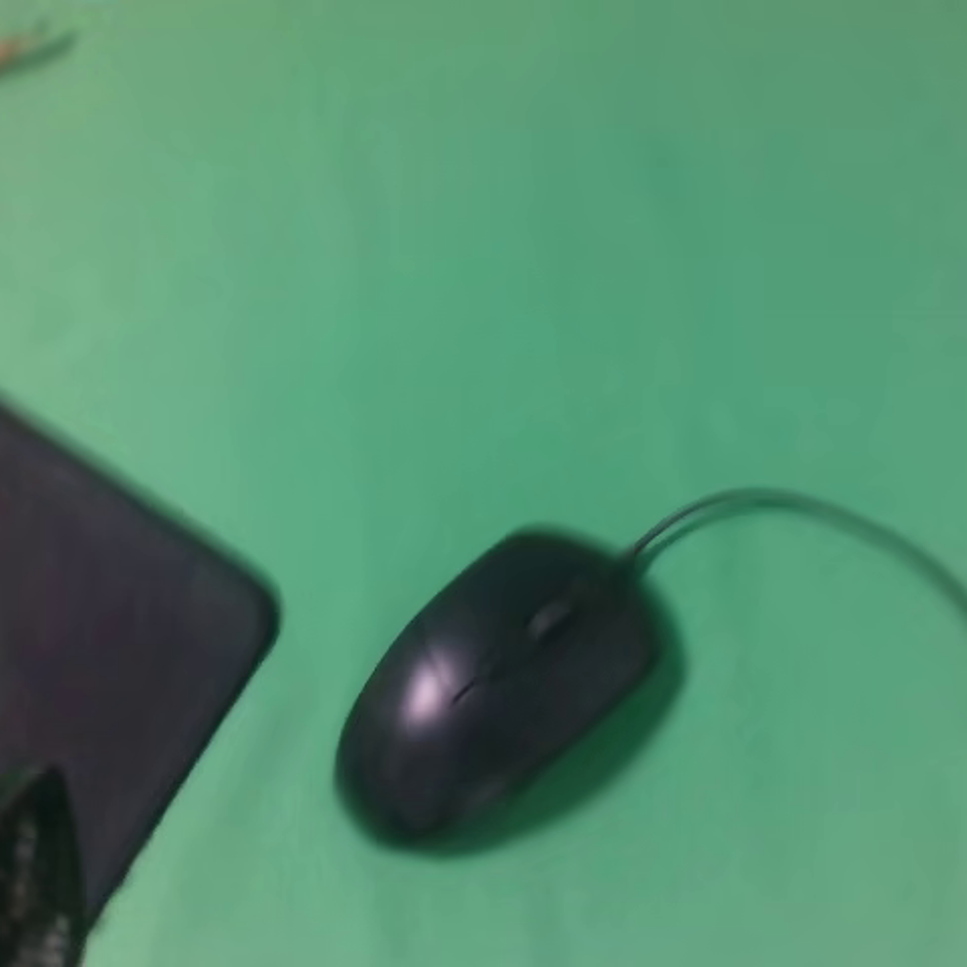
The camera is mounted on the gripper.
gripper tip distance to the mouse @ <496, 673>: 22.8cm
